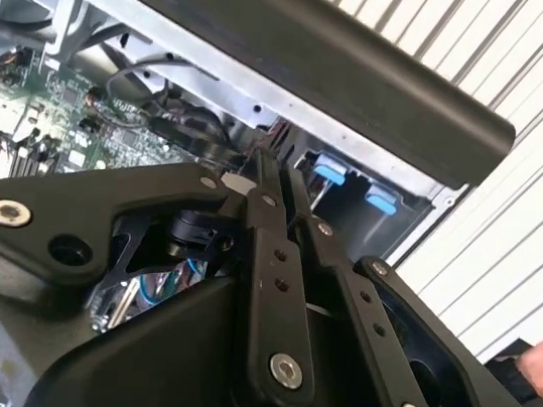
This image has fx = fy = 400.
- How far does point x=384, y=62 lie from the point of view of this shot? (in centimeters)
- 16.6 cm
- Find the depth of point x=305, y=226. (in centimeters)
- 13.4 cm
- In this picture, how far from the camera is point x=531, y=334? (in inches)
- 22.9 in
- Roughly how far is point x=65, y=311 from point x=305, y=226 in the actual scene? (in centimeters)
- 8.2 cm
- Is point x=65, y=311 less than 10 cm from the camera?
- Yes
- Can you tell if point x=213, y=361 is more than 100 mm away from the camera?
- No
